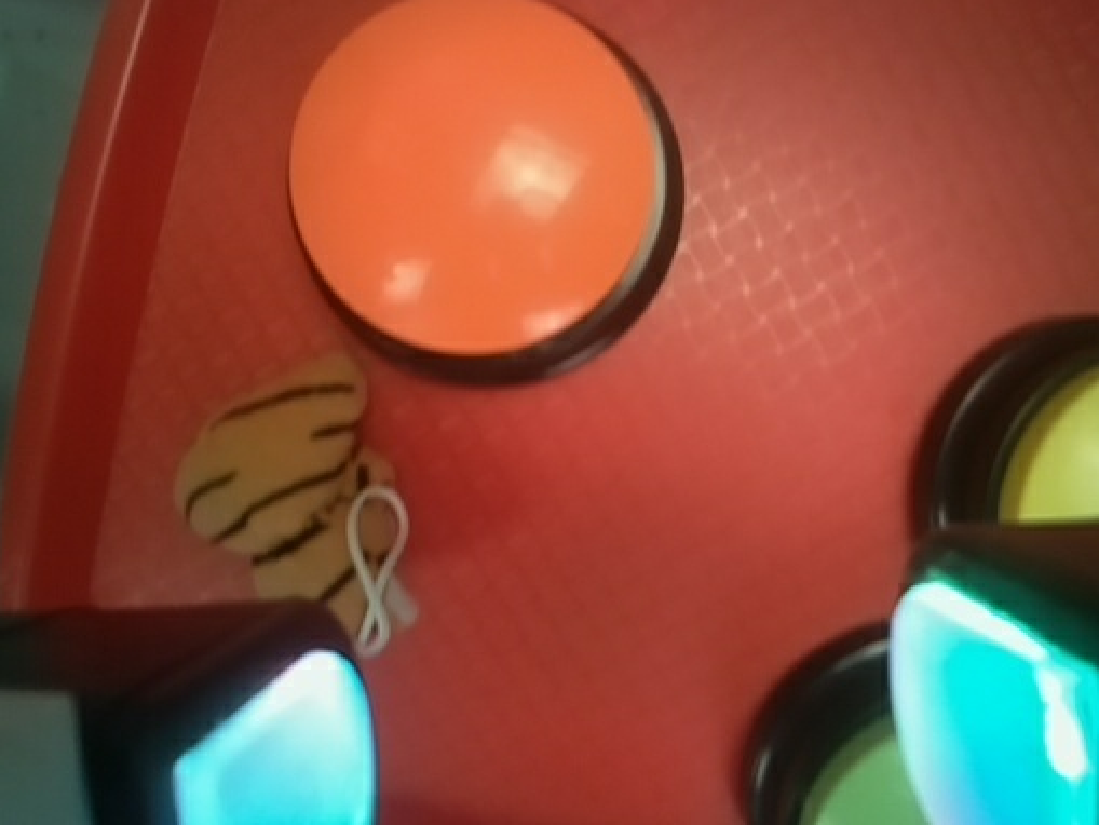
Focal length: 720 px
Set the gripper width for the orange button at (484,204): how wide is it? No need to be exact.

8 centimeters.

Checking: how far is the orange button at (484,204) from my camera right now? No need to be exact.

14 centimeters.

